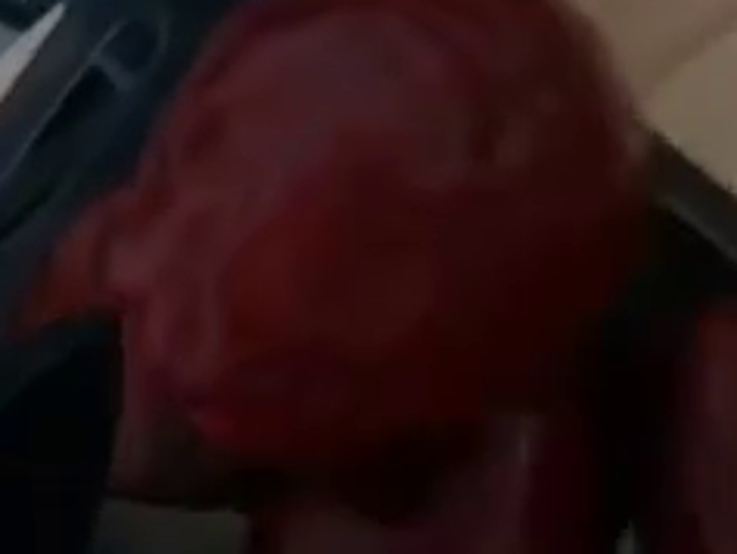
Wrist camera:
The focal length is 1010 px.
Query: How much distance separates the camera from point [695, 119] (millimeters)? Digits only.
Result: 219
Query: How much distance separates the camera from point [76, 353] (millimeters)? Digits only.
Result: 94
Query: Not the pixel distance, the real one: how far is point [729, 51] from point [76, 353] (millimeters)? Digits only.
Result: 171
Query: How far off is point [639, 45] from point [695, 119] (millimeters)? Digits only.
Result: 21
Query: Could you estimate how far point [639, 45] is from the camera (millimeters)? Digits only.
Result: 221
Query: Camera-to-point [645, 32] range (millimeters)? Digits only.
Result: 220
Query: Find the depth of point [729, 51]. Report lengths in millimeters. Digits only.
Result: 216
